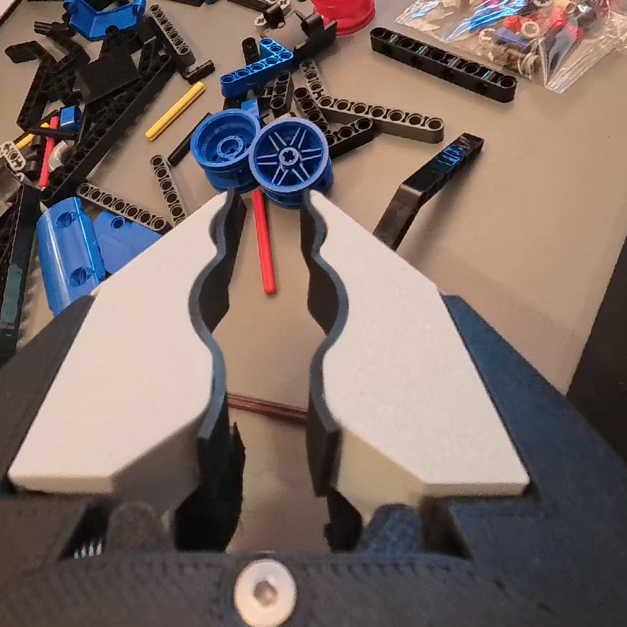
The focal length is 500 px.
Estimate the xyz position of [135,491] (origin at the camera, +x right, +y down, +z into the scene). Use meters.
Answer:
(-0.023, 0.022, 0.066)

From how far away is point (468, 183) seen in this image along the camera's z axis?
189mm

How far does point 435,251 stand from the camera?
0.596ft

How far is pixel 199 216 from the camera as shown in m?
0.12

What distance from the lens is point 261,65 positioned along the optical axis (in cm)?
21.6

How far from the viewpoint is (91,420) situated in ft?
0.23

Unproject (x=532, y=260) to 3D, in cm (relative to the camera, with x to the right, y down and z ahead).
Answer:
(7.3, -2.0, 17.4)

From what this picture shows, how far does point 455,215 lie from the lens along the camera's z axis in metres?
0.18

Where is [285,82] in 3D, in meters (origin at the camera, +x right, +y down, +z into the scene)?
(-0.013, -0.109, 0.217)

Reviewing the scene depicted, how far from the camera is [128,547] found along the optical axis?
2.30 inches

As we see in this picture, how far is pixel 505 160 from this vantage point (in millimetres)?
190

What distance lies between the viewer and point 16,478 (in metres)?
0.06
